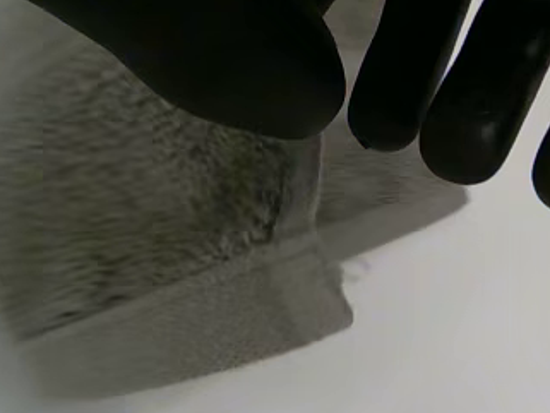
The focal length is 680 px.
Q1. Give me the range from the camera to the point at <355, 208>. Report lengths in inches. Tell me briefly.
A1. I'd say 13.3 inches.

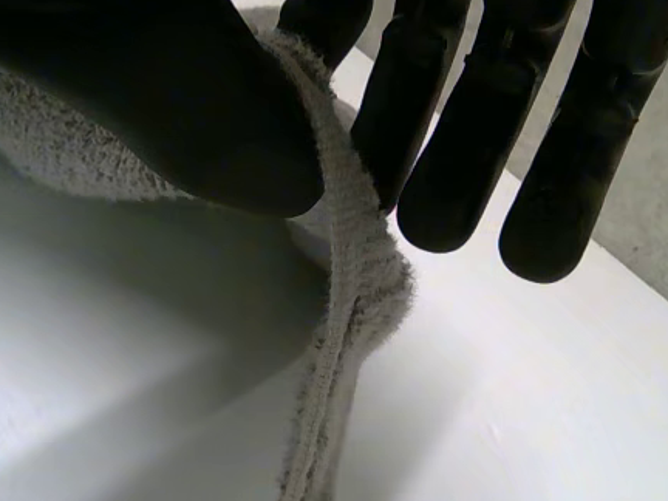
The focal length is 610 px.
Q2. Give me the range from the camera to the point at <509, 424>. Report lengths in inches. Tell me briefly.
A2. I'd say 11.1 inches.

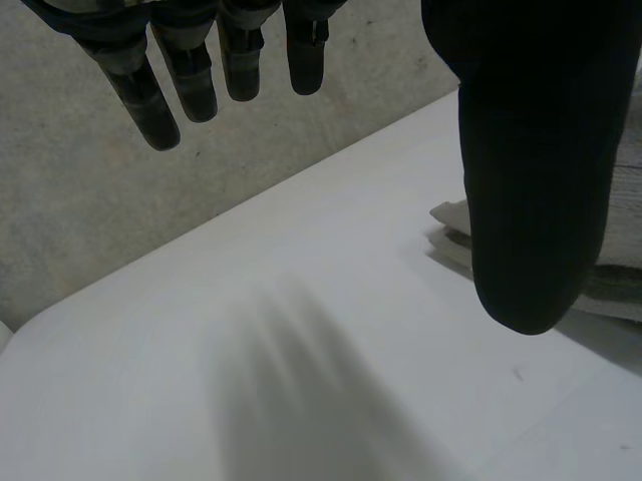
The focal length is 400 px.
Q3. Give me the range from the camera to the point at <520, 393>. Report lengths in inches. Tell me briefly.
A3. I'd say 7.7 inches.

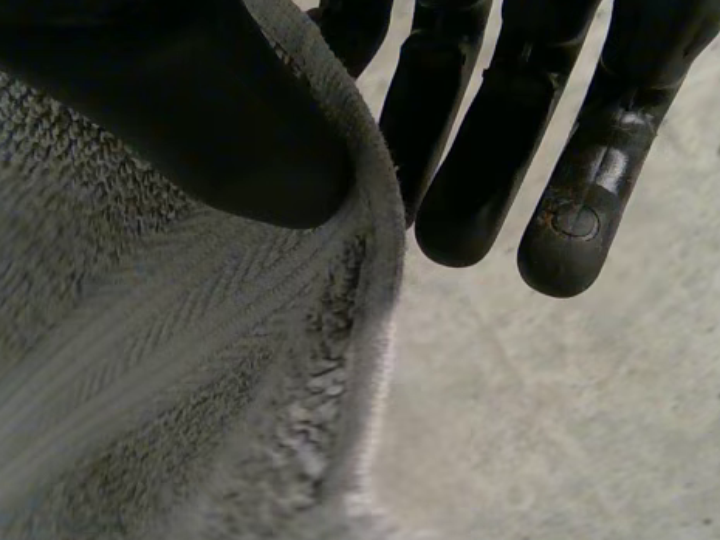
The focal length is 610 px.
Q4. Give me the range from the camera to the point at <603, 434>. Report lengths in inches. Tell me briefly.
A4. I'd say 25.5 inches.

